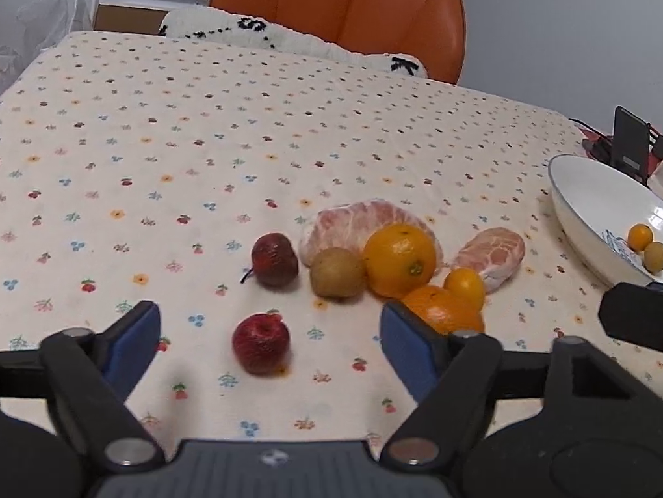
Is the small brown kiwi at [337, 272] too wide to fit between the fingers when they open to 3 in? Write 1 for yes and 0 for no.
0

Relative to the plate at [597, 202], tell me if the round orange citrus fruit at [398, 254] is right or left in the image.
left

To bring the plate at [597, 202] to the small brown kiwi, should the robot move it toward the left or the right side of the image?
left

